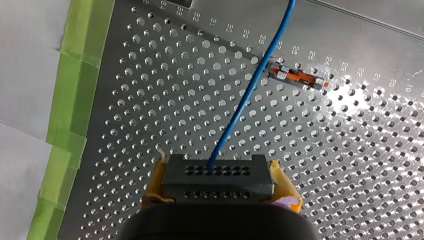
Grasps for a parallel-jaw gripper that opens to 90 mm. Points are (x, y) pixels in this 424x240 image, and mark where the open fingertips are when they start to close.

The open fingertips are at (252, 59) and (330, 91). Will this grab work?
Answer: Yes

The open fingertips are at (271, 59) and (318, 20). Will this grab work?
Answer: No

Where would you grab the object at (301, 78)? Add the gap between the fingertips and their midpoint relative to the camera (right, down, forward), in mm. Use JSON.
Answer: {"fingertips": [[284, 94], [299, 53]], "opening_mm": 31, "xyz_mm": [58, -40, 223]}

